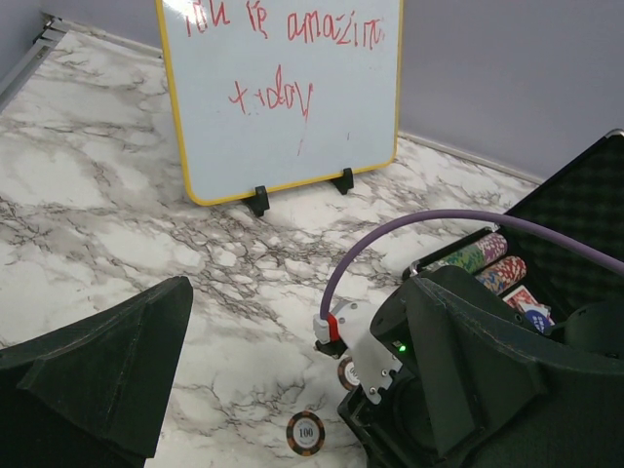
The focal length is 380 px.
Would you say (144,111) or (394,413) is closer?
(394,413)

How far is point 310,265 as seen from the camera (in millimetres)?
491

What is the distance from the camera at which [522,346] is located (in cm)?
7.9

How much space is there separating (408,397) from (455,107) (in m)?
0.595

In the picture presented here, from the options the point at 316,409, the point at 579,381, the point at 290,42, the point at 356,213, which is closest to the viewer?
the point at 579,381

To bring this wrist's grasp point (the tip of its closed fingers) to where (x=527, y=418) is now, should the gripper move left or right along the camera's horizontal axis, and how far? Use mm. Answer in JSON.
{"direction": "right", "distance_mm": 44}

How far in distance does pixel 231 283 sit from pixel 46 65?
0.406 m

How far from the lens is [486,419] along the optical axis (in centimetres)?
8.3

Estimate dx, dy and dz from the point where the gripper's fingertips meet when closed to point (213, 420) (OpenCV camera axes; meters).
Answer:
(-0.088, 0.150, 0.204)

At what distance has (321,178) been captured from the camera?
0.550m

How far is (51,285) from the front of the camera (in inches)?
14.47

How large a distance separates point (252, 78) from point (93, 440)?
43.2 centimetres

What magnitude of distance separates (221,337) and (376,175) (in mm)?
380

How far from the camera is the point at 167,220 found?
1.485 ft

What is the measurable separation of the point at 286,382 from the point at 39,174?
0.360 meters

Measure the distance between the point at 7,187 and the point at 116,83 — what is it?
0.738ft

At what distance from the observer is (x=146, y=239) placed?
43.0cm

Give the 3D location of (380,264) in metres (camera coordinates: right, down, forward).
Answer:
(0.092, 0.036, 0.536)

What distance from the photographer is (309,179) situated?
53.8 centimetres

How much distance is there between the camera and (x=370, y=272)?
0.521m

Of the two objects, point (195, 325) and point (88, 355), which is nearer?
point (88, 355)

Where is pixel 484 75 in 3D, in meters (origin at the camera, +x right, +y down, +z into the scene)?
(0.294, -0.284, 0.660)

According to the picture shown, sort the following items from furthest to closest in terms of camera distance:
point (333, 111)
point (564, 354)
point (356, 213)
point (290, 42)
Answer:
point (356, 213)
point (333, 111)
point (290, 42)
point (564, 354)

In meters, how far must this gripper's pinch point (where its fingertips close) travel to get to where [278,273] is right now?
0.322

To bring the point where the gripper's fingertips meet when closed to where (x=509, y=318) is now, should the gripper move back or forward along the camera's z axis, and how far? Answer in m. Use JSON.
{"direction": "forward", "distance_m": 0.069}

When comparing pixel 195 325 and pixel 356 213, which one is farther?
pixel 356 213

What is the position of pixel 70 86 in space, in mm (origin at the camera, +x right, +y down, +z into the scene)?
(-333, -207, 514)
